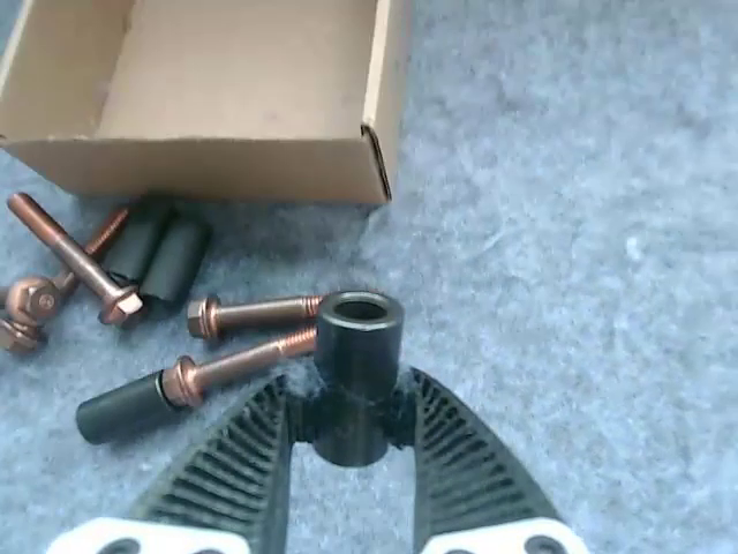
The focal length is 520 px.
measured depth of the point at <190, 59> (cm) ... 25.5
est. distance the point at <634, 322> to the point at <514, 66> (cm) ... 12.3
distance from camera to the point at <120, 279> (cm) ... 22.0
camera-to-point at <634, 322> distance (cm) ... 19.3
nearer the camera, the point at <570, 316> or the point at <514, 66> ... point at <570, 316>
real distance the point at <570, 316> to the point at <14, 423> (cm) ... 22.7
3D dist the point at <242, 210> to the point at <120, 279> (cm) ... 5.8
